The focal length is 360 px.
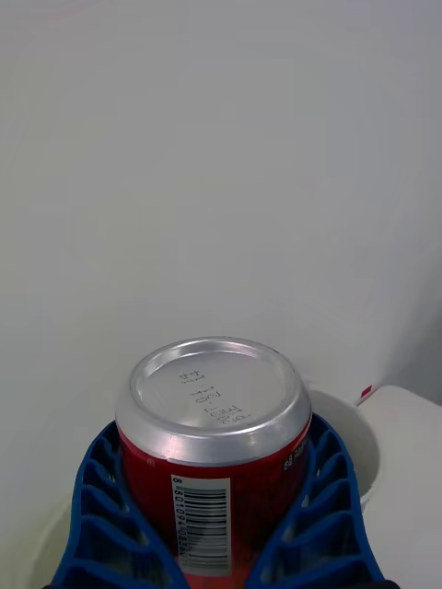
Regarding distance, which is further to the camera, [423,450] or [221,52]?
[423,450]

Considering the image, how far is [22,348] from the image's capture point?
0.302 m

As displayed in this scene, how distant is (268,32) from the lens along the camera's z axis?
1.180ft

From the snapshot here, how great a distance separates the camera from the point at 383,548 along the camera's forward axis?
1.779ft

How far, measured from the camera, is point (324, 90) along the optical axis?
43.1 centimetres

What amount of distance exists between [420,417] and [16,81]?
87.2cm

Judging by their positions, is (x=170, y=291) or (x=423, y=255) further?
(x=423, y=255)

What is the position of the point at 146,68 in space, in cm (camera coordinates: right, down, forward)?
(-6.1, -19.1, 30.0)

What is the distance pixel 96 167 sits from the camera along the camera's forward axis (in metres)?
0.299

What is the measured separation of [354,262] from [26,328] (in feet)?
1.614

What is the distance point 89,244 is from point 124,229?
3.5 cm

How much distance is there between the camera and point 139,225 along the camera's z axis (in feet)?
1.113

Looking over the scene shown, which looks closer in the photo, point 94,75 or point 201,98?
point 94,75

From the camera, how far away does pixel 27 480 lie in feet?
1.119

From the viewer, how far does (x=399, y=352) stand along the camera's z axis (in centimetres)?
82.1

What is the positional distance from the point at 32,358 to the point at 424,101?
0.649 meters

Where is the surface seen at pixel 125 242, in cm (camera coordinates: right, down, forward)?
(-8.7, -5.0, 33.6)
